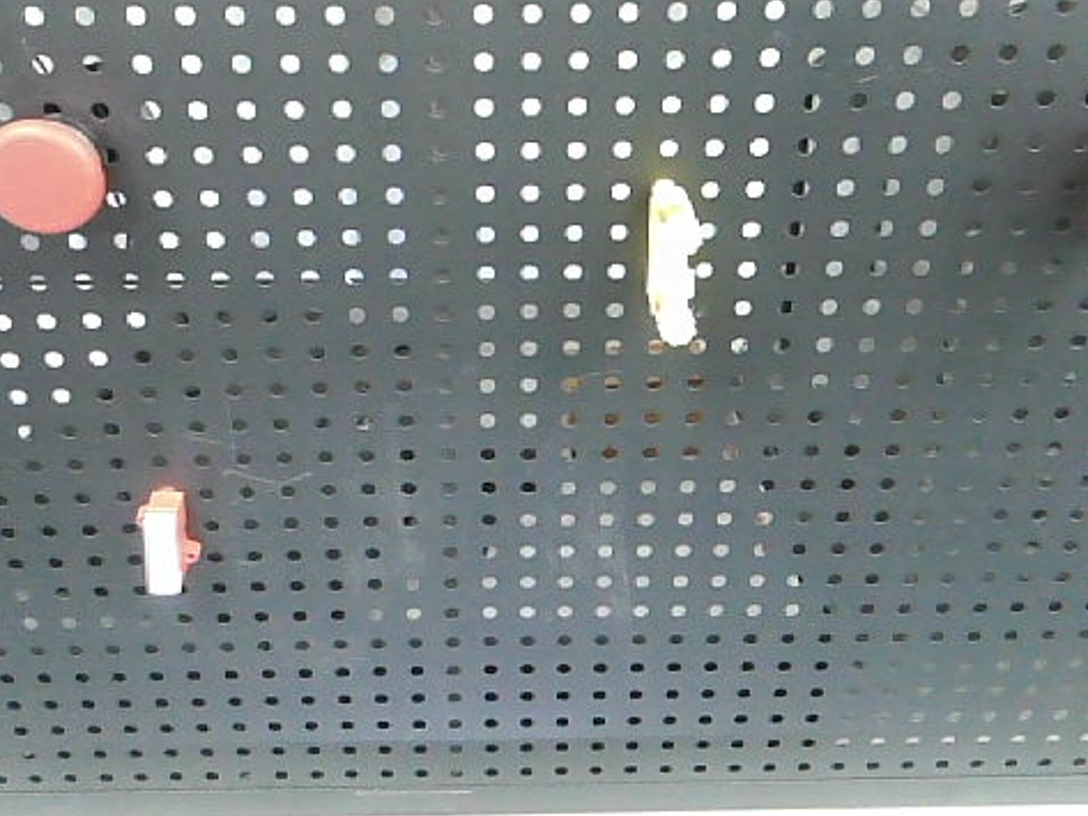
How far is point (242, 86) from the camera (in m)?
0.372
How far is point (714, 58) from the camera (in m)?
0.372
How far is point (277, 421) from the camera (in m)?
0.432
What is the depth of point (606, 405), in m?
0.432
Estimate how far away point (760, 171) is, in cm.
39.2
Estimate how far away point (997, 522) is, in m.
0.461
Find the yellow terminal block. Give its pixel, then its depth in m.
(670, 281), 0.367 m
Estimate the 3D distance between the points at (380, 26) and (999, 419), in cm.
27.9
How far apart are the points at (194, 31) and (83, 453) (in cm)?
17.5
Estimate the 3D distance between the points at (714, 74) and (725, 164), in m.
0.032
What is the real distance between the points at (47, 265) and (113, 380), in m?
0.050
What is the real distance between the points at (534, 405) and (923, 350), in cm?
14.9
